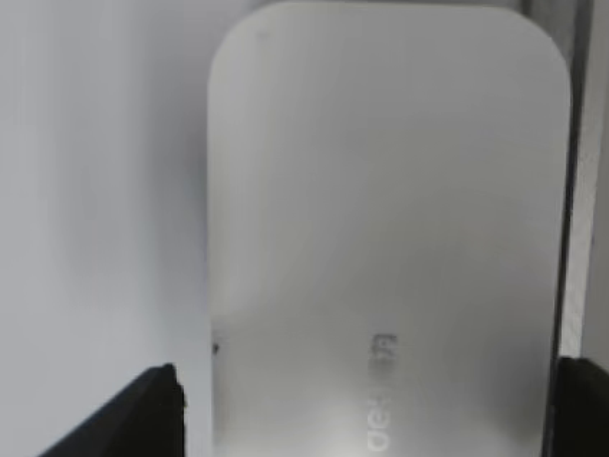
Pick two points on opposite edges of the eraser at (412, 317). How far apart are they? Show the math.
Real size: about 6.4 cm
Edges: (210, 317), (553, 317)
Apparent size = 553 - 210 = 343 px
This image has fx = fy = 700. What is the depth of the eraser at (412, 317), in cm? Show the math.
Depth = focal length * real size / apparent size = 700 * 6.4 / 343 = 13.1 cm
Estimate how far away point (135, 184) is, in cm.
15.3
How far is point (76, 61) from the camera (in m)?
0.15
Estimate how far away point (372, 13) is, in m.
0.12
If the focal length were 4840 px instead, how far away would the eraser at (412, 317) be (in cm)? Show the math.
Depth = focal length * real size / apparent size = 4840 * 6.4 / 343 = 90.3 cm
